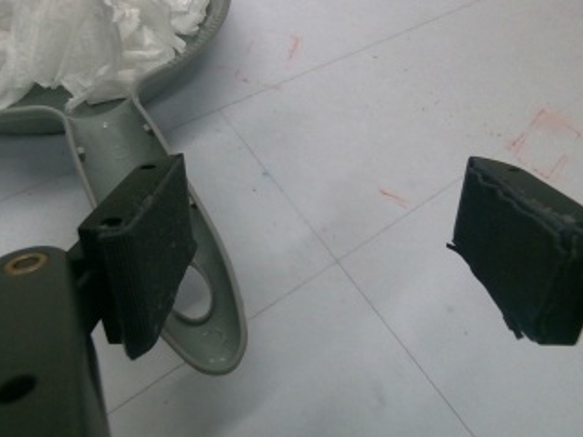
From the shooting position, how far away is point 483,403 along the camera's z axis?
137 millimetres

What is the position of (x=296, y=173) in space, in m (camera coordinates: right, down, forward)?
(0.002, -0.020, 0.175)

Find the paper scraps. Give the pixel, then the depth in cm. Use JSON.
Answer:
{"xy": [51, 42], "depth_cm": 16.3}

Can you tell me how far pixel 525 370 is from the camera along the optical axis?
5.67 inches

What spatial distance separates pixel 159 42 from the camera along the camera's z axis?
0.183 metres

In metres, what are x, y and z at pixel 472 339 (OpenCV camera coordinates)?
(0.069, 0.046, 0.148)

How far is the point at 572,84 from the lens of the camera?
0.224 m

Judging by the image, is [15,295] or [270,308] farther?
[270,308]

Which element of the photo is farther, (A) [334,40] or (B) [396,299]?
(A) [334,40]

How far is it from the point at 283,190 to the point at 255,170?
0.016m

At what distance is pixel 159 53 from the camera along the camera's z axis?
0.594 feet

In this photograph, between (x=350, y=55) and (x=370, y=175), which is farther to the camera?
(x=350, y=55)

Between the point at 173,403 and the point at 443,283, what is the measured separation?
0.109m

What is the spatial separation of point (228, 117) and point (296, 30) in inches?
2.97

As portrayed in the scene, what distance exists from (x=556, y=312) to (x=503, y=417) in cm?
8.1

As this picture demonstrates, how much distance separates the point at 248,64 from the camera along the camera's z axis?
205mm

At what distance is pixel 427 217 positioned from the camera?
0.171 meters

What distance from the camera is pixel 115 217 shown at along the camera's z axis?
0.078 m

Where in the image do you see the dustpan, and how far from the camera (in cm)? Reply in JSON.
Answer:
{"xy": [97, 110], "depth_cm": 17.1}
